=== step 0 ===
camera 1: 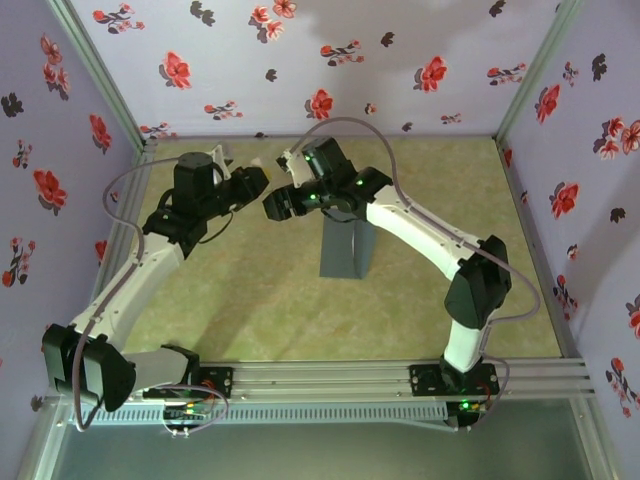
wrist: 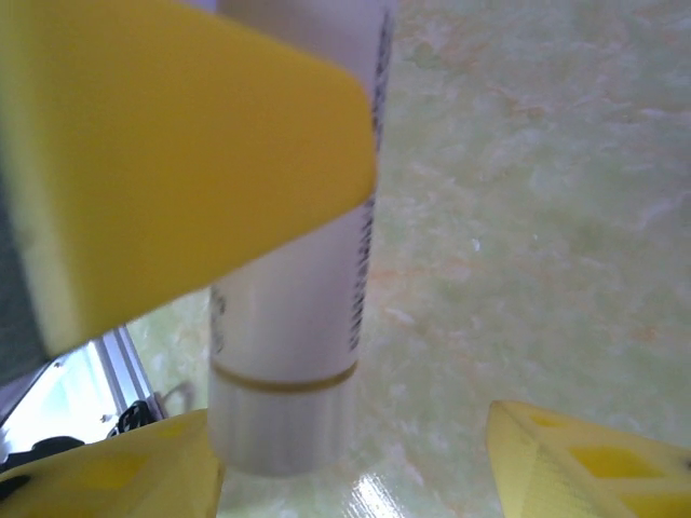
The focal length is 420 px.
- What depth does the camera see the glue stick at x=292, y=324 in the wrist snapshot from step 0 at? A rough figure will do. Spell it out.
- Two inches.
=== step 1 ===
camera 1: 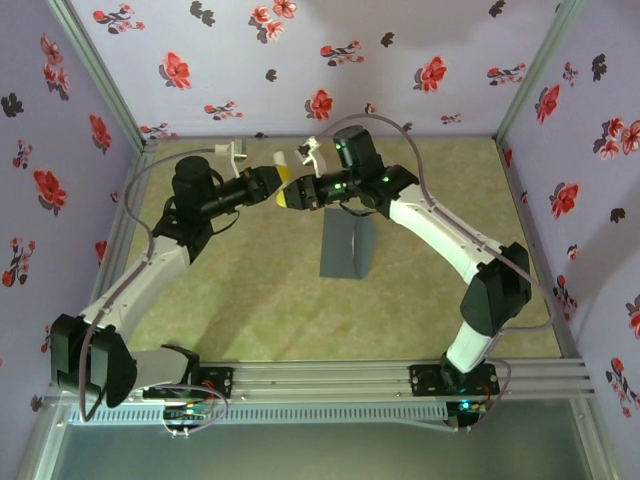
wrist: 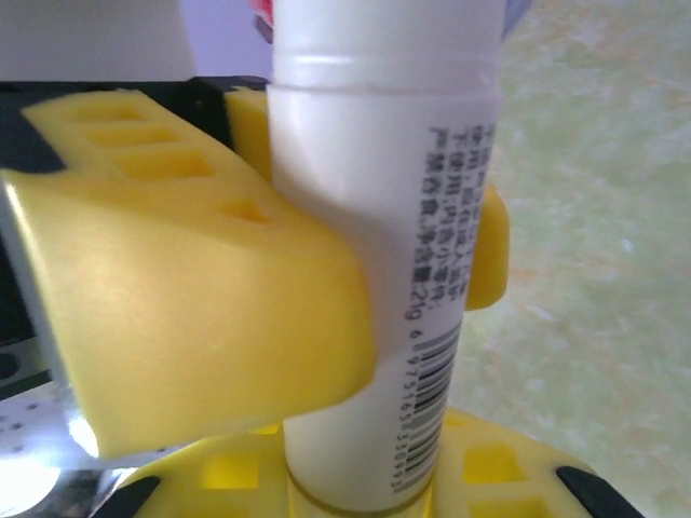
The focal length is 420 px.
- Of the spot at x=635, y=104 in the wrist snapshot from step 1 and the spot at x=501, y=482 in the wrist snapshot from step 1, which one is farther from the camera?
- The spot at x=635, y=104 in the wrist snapshot from step 1.
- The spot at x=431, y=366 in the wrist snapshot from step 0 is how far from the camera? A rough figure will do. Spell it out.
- Thirteen inches.
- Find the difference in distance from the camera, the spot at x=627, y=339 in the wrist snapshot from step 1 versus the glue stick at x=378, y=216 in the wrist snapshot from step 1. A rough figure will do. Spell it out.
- Eleven inches.
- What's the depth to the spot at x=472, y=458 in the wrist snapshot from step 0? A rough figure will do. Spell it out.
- Twelve inches.
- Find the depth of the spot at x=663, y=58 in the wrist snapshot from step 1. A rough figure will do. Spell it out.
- Fifteen inches.
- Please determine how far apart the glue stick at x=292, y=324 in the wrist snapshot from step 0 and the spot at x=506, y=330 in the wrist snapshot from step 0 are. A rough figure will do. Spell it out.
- Twelve inches.
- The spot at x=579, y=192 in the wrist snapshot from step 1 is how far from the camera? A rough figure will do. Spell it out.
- Fifteen inches.
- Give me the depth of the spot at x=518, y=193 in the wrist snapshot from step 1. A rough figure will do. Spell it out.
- Seventeen inches.
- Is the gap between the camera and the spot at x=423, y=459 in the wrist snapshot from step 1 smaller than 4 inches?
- Yes.
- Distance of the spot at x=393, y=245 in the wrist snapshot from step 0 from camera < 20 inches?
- Yes.
